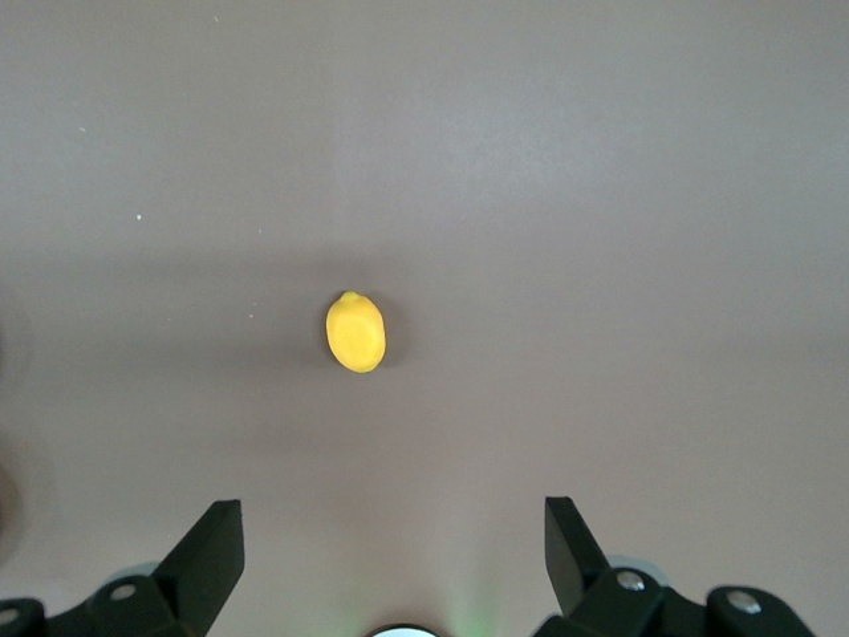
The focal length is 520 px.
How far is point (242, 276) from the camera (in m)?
0.575
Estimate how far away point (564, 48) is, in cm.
52.9
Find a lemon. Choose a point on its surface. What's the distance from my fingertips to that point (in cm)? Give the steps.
Where the fingertips would meet: at (394, 507), depth ≈ 16.4 cm
Lemon: at (354, 321), depth ≈ 54.2 cm
Ahead = object depth − fingertip depth = 54.2 − 16.4 = 37.8 cm
Right of the fingertips ≈ -6.6 cm
Down from the fingertips ≈ -5.8 cm
Total distance = √(ahead² + right² + down²) = √(37.8² + (-6.6)² + (-5.8)²) = 38.8 cm
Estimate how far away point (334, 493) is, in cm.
64.3
